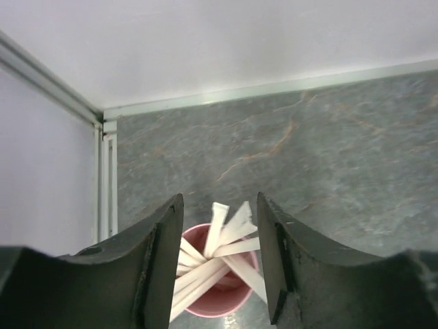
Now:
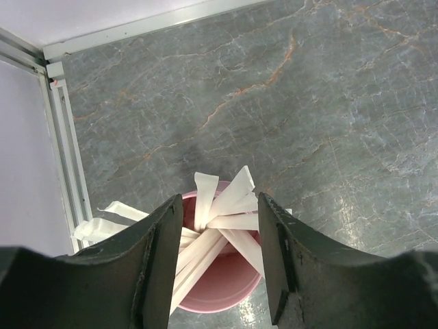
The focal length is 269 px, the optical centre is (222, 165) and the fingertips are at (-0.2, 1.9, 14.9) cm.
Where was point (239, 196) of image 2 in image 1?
[240, 224]
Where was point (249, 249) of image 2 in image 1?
[245, 271]
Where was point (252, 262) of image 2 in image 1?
[247, 280]
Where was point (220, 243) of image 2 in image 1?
[223, 270]
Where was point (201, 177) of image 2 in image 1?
[215, 205]
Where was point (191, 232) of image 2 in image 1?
[200, 257]
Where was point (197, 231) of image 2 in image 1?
[205, 257]
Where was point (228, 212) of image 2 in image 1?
[230, 240]
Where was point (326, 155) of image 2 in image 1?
[314, 212]
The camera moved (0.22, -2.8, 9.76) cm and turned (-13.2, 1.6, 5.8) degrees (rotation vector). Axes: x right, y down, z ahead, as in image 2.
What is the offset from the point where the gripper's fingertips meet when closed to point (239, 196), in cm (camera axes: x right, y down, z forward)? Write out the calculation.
Match in image 1: (240, 224)
Lens distortion: small
Corrected for the turn = (240, 224) rotated by (13.2, -1.6, -5.8) degrees = (235, 159)
Shift in y = 159 − 196 = -37 px
Pixels from centre = 159 − 165 = -6 px
Depth = (focal length × move down − pixels from centre × move ahead) / shift = (269 × (-2.8) − (-6) × 9.76) / (-37) = (-753.2 − (-58.56)) / (-37) = -694.64 / (-37) = 18.8 cm
Right of the camera = (x − centre x) × depth / focal length = (239 − 222) × 18.8 / 269 = 1.2 cm
Down from the camera = (y − centre y) × depth / focal length = (196 − 165) × 18.8 / 269 = 2.2 cm
From the fingertips = (right, down, depth) − fingertips = (1.2, 2.2, 18.8) − (-0.2, 1.9, 14.9) = (1.4, 0.3, 3.9) cm
Would the fingertips close on that exact spot? no
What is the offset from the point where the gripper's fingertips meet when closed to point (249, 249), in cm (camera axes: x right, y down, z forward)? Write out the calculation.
Match in image 1: (245, 271)
Lens distortion: small
Corrected for the turn = (245, 271) rotated by (13.2, -1.6, -5.8) degrees = (243, 202)
Shift in y = 202 − 249 = -47 px
Pixels from centre = 202 − 165 = 37 px
Depth = (focal length × move down − pixels from centre × move ahead) / shift = (269 × (-2.8) − 37 × 9.76) / (-47) = (-753.2 − 361.12) / (-47) = -1114.32 / (-47) = 23.7 cm
Right of the camera = (x − centre x) × depth / focal length = (249 − 222) × 23.7 / 269 = 2.4 cm
Down from the camera = (y − centre y) × depth / focal length = (249 − 165) × 23.7 / 269 = 7.4 cm
From the fingertips = (right, down, depth) − fingertips = (2.4, 7.4, 23.7) − (-0.2, 1.9, 14.9) = (2.6, 5.5, 8.8) cm
Would the fingertips close on that exact spot? no
